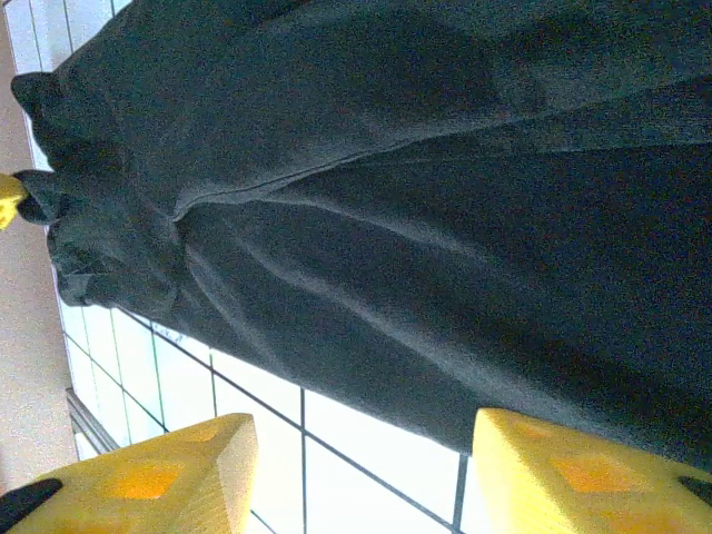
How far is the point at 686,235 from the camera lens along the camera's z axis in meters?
0.111

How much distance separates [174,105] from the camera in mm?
247

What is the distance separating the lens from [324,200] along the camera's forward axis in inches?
7.56

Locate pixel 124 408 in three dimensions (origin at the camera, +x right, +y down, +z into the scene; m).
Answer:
(-0.258, 0.153, 0.486)

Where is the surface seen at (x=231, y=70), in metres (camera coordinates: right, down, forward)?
(-0.057, -0.093, 0.203)

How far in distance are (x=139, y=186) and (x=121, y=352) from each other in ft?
0.793

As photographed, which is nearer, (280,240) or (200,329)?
(280,240)

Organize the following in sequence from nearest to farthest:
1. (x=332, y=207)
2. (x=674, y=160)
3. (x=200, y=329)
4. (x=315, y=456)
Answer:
(x=674, y=160), (x=332, y=207), (x=315, y=456), (x=200, y=329)

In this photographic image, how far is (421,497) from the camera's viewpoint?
19.8 cm

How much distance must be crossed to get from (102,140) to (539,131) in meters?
0.320

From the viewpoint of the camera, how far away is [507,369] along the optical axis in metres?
0.149

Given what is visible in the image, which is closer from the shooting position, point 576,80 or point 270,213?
point 576,80

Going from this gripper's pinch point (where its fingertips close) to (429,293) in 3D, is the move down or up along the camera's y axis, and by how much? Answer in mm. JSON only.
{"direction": "up", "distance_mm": 26}

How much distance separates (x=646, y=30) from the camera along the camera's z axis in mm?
105

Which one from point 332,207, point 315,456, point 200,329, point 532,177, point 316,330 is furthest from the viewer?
point 200,329

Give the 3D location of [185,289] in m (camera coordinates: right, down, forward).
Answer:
(-0.115, 0.012, 0.296)

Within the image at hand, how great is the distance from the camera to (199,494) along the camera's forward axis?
6.4cm

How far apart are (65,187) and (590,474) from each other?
1.241 ft

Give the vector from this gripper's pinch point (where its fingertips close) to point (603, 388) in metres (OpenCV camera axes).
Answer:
(0.072, 0.000, 0.037)

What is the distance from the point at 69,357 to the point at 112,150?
43.6cm

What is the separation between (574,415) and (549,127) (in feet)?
0.286

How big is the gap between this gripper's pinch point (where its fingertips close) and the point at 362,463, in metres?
0.143

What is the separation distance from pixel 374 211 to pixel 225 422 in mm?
112

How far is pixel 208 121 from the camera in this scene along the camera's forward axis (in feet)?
0.726

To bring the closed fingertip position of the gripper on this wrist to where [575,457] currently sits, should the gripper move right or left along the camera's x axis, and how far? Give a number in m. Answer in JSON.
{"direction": "right", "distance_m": 0.033}

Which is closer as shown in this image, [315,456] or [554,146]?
[554,146]

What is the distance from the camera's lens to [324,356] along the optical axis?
0.215 meters
